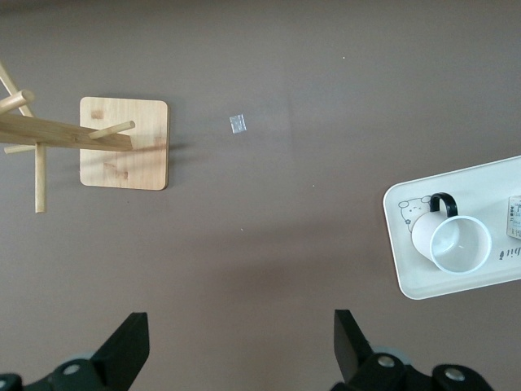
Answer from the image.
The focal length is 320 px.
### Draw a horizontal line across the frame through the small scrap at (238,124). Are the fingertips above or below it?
below

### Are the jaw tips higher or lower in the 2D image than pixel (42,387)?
higher

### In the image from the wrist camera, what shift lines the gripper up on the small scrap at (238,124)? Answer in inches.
left by 1.4, then up by 6.3

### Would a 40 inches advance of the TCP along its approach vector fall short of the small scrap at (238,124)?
no

